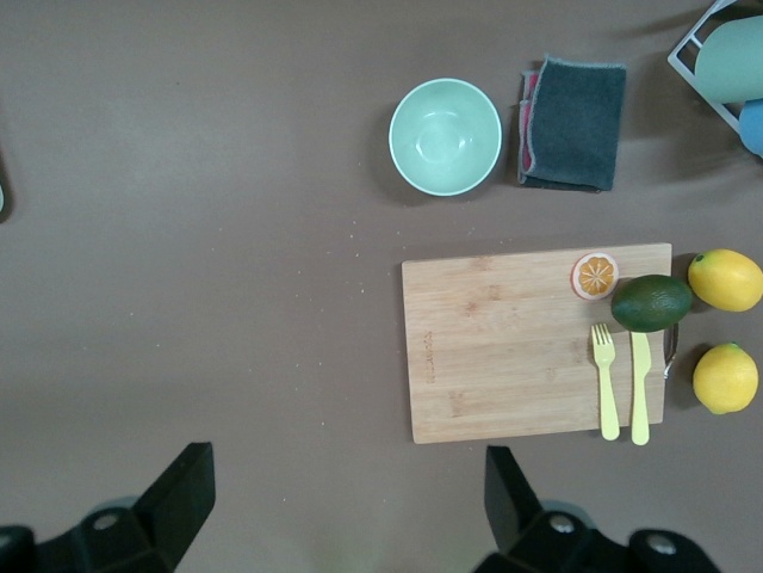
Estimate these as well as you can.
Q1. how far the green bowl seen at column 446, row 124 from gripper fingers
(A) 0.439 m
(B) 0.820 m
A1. (A) 0.439 m

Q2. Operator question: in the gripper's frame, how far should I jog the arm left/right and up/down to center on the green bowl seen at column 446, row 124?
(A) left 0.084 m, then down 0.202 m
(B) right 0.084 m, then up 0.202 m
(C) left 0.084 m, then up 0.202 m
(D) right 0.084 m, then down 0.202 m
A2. (B) right 0.084 m, then up 0.202 m

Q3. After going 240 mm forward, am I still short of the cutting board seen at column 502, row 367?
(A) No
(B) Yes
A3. (B) Yes

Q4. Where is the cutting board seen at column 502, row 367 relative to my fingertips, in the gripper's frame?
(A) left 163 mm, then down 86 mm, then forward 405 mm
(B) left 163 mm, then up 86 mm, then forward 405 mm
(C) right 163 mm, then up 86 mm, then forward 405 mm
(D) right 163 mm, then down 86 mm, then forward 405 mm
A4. (D) right 163 mm, then down 86 mm, then forward 405 mm

